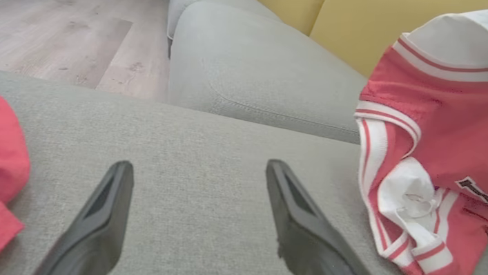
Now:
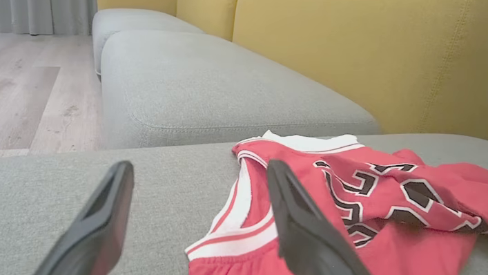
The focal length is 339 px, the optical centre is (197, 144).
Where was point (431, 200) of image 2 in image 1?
moved
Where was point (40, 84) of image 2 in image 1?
[112, 34]
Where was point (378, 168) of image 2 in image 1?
moved
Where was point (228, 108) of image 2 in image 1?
[302, 100]
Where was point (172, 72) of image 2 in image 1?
[253, 52]
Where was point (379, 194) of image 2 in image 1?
moved
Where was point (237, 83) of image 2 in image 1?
[314, 79]
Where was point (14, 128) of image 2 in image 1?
[83, 69]
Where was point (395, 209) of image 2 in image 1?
moved
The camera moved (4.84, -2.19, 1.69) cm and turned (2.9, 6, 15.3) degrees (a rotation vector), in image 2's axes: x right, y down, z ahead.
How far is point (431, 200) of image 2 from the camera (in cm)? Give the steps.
Match in image 1: it moved, so can't triangulate
Depth by eye: about 26.1 cm
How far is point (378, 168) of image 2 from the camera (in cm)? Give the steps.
Match in image 1: it moved, so can't triangulate
Depth by eye: about 28.3 cm
